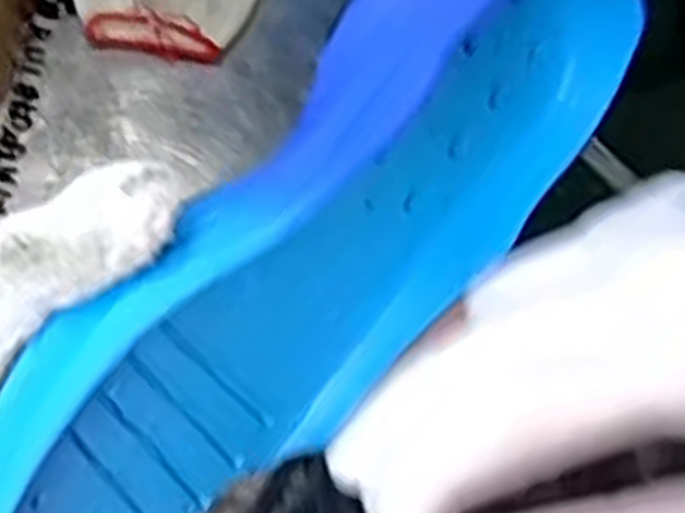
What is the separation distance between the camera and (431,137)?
12.29 inches

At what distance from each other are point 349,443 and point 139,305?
0.062 meters

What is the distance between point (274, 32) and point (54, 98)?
0.126m

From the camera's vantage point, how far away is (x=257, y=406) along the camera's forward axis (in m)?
0.313

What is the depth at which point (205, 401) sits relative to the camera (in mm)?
298

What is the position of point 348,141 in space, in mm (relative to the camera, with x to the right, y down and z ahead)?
(1, -30, 298)

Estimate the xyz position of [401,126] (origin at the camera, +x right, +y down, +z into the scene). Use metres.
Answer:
(0.015, -0.034, 0.305)

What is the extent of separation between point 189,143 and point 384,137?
29.2 cm

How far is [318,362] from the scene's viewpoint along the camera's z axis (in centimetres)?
31.7

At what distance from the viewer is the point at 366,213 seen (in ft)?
1.008

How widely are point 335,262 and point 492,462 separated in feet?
0.250

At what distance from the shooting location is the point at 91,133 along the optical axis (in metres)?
0.580

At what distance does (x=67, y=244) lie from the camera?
24.9 cm

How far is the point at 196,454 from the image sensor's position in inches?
11.97

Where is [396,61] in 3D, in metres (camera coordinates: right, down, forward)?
(0.014, -0.051, 0.300)

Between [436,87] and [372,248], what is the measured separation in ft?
0.152

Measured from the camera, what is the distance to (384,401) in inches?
11.19

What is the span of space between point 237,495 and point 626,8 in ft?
0.537
